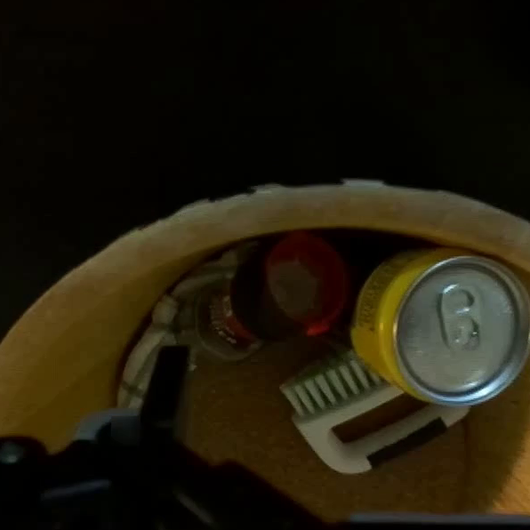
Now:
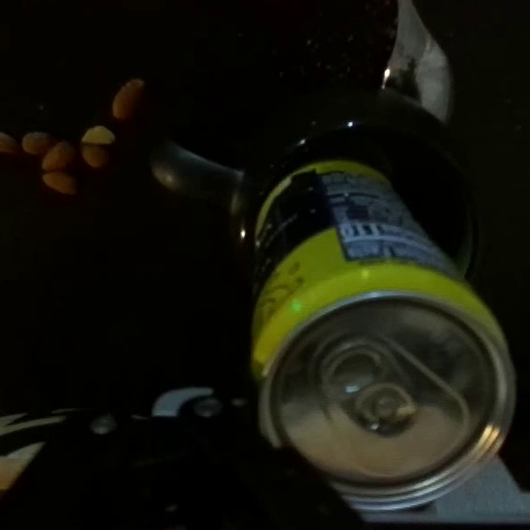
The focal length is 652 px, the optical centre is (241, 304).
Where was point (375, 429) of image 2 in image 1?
moved
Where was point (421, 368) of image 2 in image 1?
moved
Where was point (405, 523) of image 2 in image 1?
on the gripper
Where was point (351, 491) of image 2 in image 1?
moved
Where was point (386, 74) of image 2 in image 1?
out of view
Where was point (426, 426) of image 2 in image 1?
moved
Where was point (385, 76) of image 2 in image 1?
out of view
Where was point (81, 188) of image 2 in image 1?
out of view
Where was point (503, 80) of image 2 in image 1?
out of view
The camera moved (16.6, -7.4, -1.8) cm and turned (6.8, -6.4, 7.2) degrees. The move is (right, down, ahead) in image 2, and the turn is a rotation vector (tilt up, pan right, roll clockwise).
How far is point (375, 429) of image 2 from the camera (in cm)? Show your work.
Match in image 1: it moved, so can't triangulate
Depth by eye ≈ 14.3 cm
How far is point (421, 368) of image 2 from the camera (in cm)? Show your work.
Match in image 1: it moved, so can't triangulate
Depth by eye ≈ 13.9 cm
